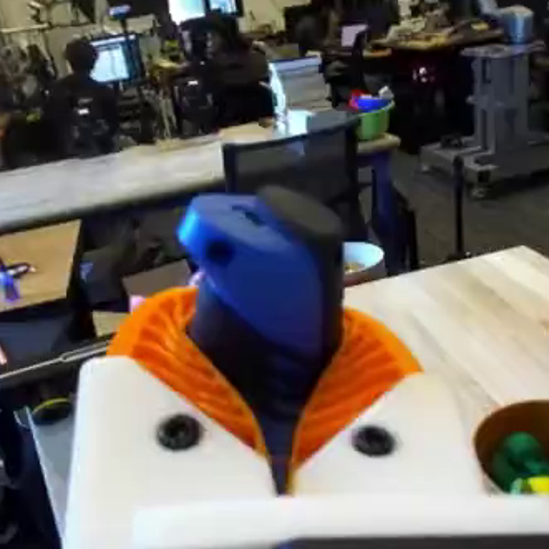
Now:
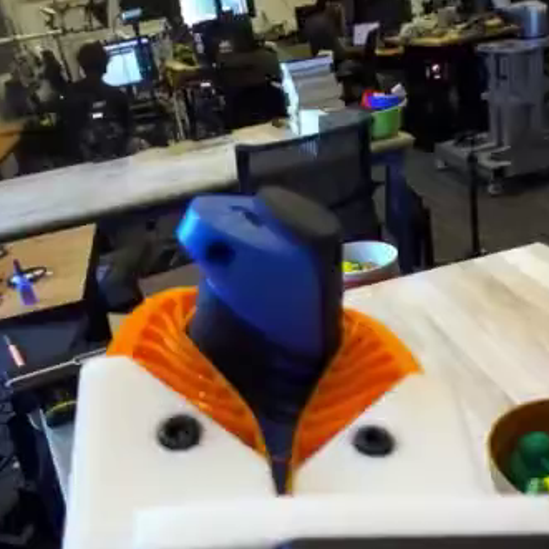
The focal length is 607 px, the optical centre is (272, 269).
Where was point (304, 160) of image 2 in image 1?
[291, 160]
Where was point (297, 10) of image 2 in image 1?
[286, 11]
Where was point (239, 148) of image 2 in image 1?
[226, 147]
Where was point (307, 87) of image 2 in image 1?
[295, 87]
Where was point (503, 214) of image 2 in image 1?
[487, 218]
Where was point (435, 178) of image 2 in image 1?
[420, 180]
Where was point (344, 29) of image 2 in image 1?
[332, 30]
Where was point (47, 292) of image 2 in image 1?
[30, 289]
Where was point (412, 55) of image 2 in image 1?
[399, 58]
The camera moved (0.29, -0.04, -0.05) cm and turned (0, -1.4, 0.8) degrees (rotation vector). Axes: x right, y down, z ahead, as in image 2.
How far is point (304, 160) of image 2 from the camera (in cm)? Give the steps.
Match in image 1: (291, 160)
Lens distortion: small
Without the rotation = (291, 160) rotated by (0, 1.4, -0.8) degrees = (304, 160)
Shift in x = 304 − 304 = 0 px, too small to triangulate
Depth ≈ 197.6 cm
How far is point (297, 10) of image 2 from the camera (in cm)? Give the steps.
Match in image 1: (286, 11)
Lens distortion: small
Without the rotation = (286, 11) rotated by (0, 1.4, -0.8) degrees = (297, 11)
Shift in y = 11 − 10 = 1 px, too small to triangulate
Depth ≈ 527.5 cm
